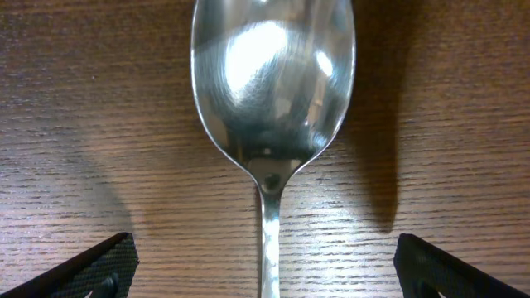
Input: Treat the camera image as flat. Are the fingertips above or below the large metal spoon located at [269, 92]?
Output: below
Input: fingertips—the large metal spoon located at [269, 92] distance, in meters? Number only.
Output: 0.055
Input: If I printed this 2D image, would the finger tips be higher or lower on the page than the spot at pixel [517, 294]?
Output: higher
